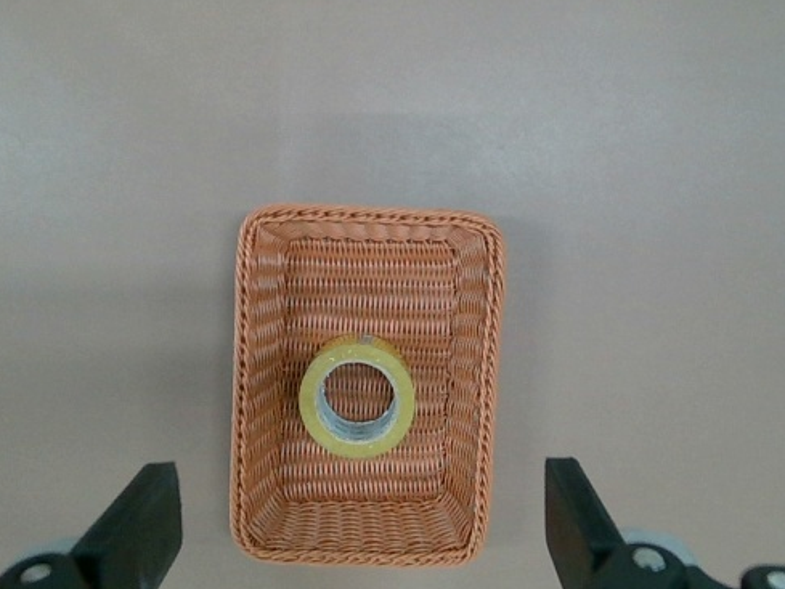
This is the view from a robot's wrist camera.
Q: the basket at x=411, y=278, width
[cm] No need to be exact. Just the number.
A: 24
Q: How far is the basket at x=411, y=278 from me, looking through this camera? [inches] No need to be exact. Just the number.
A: 25
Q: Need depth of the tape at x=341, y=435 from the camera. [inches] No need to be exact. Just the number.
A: 23
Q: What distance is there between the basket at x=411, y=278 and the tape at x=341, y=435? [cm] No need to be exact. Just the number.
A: 17
